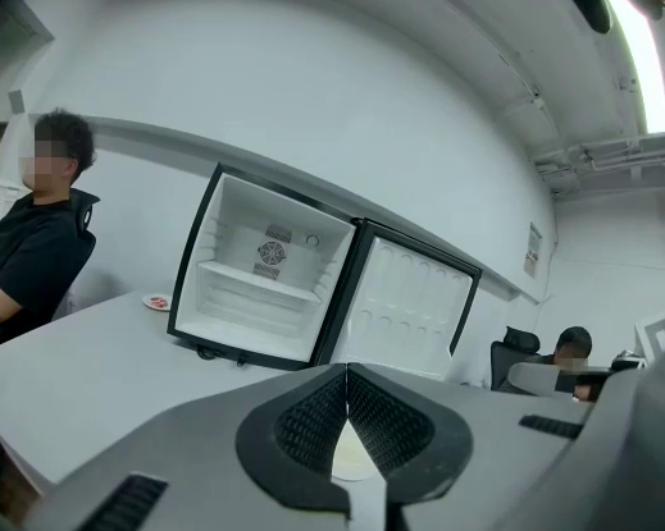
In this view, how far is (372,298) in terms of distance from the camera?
494 mm

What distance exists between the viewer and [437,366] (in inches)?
19.10

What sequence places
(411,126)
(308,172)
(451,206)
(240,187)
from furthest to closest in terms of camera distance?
1. (451,206)
2. (411,126)
3. (308,172)
4. (240,187)

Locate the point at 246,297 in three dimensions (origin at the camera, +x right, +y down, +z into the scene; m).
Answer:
(-0.306, 0.113, 0.659)

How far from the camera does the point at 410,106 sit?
997 mm

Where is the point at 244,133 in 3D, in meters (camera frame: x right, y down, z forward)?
(-0.422, -0.622, 0.782)

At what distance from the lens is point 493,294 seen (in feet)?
5.001

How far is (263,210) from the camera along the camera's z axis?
2.117 ft

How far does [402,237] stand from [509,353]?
1375mm

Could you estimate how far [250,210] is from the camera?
0.635 metres

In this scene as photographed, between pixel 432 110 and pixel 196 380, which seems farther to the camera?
pixel 432 110

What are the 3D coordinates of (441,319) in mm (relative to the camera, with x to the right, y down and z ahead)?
(320, 158, 508)

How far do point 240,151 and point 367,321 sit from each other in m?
0.936

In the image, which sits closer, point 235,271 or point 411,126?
point 235,271

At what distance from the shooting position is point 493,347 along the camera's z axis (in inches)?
42.12

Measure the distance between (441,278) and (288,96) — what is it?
3.605 ft

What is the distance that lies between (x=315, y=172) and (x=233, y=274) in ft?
2.130

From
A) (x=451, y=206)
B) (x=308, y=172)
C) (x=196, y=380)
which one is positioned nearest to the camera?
(x=196, y=380)

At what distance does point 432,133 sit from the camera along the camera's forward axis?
1.055 m

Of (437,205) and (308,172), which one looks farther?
(437,205)

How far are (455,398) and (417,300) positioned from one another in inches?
19.09

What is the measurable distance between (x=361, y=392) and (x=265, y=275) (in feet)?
2.084

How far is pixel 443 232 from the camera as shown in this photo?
1.131 m
